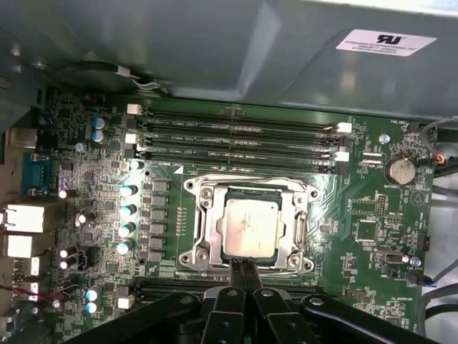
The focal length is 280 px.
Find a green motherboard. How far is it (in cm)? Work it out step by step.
Pixel: (318, 195)
Opposite edges: (66, 216), (427, 236)
Span in pixels = √((427 - 66)² + (236 - 216)²) = 362 px
True span ≈ 28.2 cm
Distance = focal length · true span / span in pixels = 280 · 28.2 / 362 = 21.8 cm
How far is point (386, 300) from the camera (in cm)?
22.7
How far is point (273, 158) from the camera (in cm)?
21.6
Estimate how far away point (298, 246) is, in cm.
21.7
